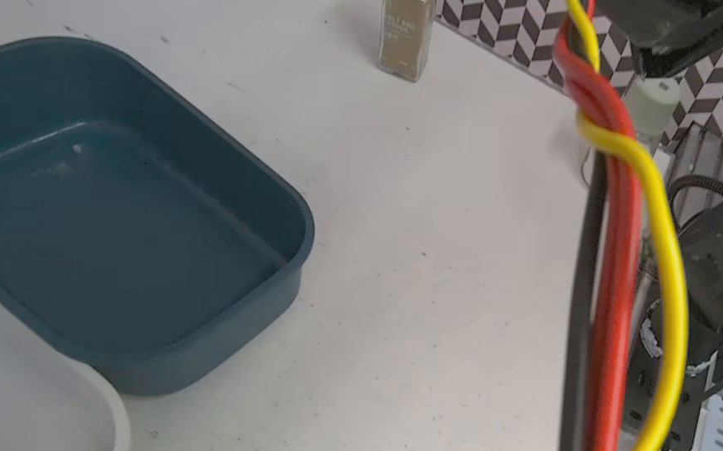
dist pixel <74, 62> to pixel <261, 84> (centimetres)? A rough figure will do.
16 cm
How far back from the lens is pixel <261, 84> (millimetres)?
625 mm
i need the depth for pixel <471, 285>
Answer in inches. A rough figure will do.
19 in
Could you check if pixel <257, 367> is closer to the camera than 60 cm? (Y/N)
Y
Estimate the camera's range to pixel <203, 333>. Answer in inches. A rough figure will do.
15 in
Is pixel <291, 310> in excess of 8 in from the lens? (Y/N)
Y
